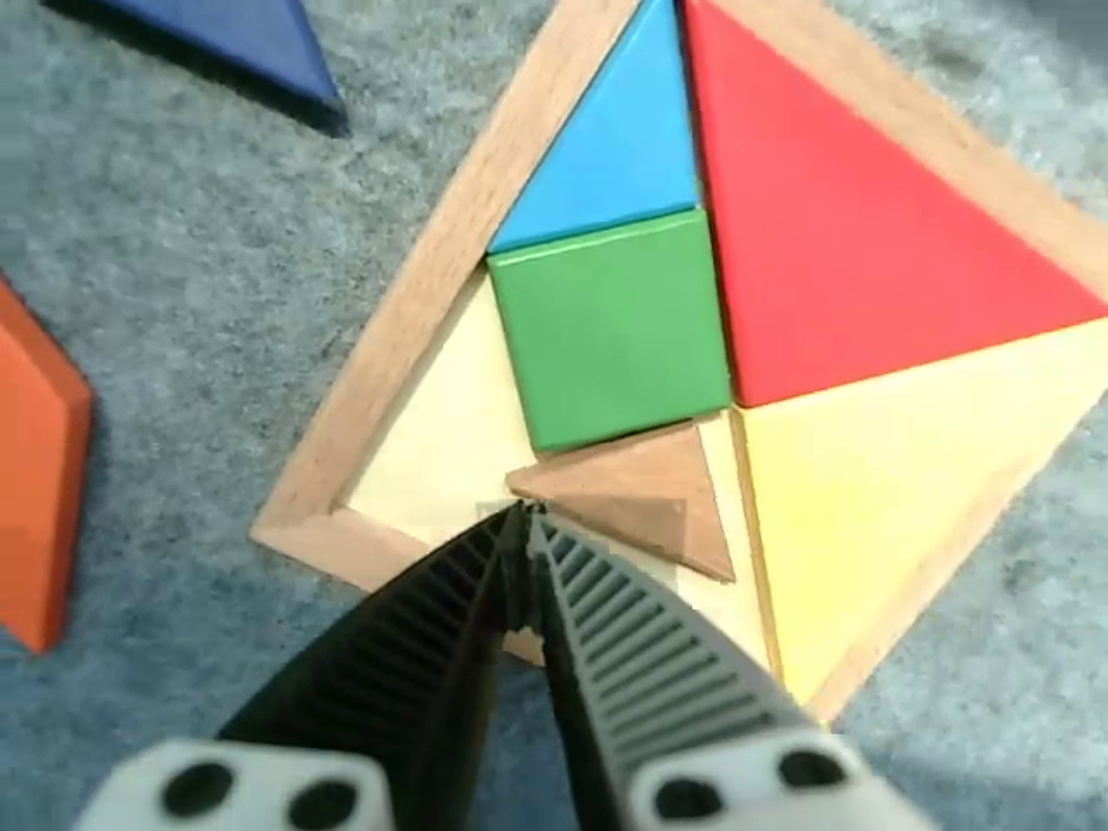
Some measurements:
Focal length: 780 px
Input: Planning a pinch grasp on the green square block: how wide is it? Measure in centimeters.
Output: 4
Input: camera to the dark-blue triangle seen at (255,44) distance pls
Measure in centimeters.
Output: 11
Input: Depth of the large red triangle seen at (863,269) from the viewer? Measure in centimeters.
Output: 13
